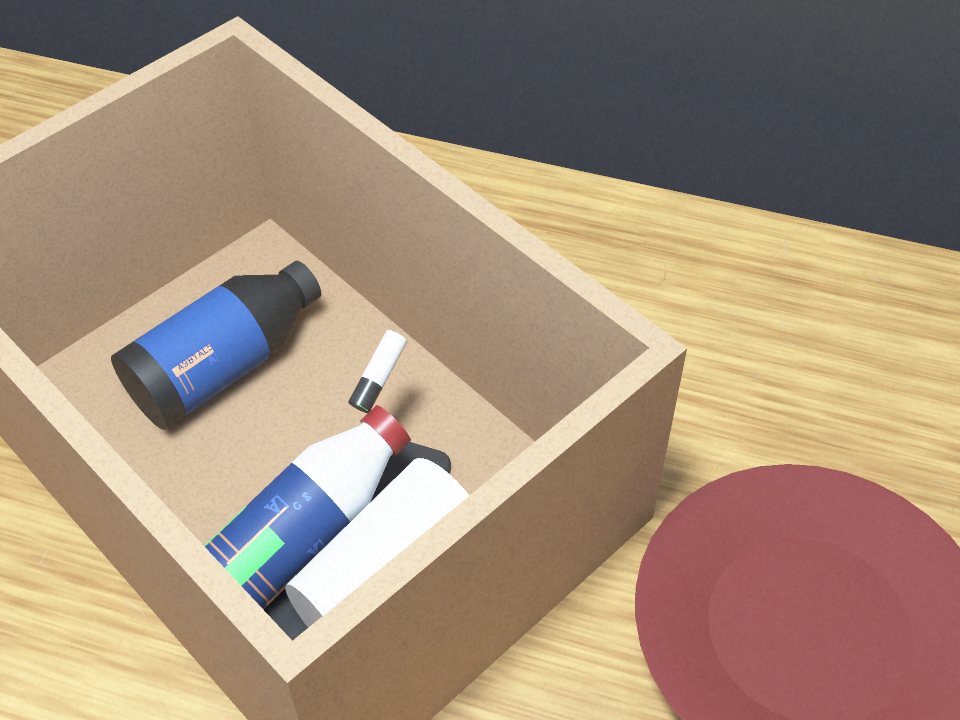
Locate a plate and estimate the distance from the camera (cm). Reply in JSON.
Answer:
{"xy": [801, 601], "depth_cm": 73.3}

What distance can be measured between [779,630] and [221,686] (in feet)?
1.049

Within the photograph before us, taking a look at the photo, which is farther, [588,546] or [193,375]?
[193,375]

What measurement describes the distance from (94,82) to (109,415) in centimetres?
34.5

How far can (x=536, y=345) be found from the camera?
729mm

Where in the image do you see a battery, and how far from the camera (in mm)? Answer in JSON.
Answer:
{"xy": [377, 371], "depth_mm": 739}

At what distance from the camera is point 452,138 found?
117.2 cm

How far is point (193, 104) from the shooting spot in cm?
80.6

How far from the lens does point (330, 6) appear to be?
1094mm

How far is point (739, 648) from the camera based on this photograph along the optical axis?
0.715 metres

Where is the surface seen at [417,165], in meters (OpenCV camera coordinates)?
(-0.036, -0.112, 0.722)

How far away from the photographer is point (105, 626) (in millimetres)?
731

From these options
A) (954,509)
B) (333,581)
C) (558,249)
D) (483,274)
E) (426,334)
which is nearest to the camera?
(333,581)

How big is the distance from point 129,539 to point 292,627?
0.123 m

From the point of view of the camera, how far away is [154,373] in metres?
0.772

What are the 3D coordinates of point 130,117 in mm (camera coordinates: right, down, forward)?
(-217, -151, 775)

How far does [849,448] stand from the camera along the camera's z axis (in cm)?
80.3

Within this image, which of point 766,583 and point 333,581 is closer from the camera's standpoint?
point 333,581

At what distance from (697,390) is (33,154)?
0.443 meters
